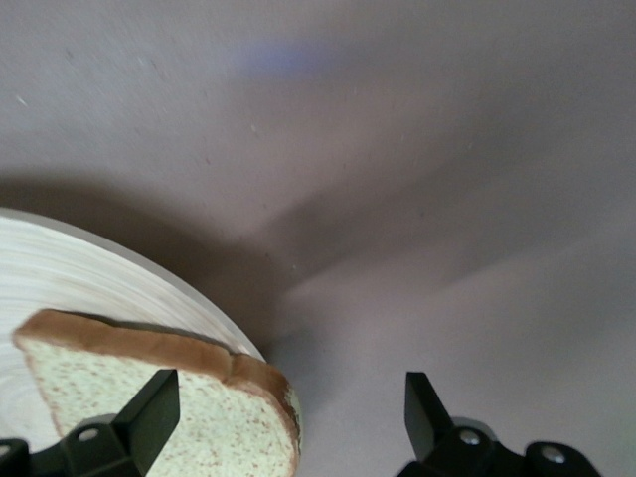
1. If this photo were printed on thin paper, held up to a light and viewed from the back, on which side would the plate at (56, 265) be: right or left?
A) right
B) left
A)
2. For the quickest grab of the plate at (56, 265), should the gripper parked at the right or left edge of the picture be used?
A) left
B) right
A)
